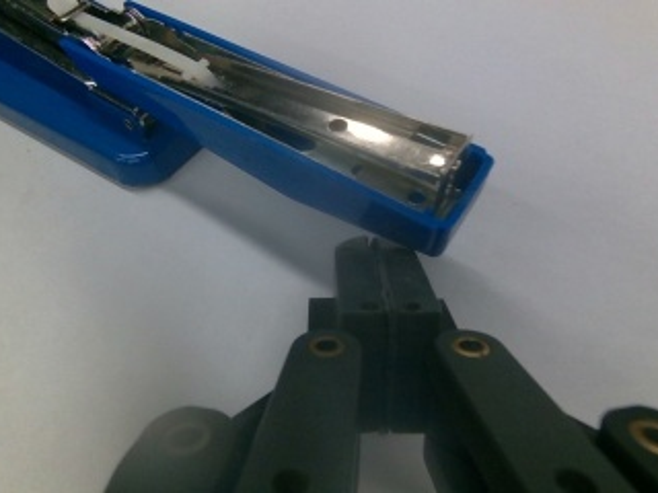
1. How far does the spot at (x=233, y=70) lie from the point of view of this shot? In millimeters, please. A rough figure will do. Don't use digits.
One hundred eight millimetres
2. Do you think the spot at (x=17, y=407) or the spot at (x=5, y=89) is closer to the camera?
The spot at (x=17, y=407)
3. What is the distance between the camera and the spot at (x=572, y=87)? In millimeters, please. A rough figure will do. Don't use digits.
One hundred fifty-eight millimetres
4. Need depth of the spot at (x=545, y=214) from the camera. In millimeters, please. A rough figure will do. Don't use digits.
One hundred twenty-eight millimetres
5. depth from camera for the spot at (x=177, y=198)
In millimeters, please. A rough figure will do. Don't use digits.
One hundred twenty-nine millimetres
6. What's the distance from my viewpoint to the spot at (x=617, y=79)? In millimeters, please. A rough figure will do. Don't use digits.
One hundred sixty-one millimetres
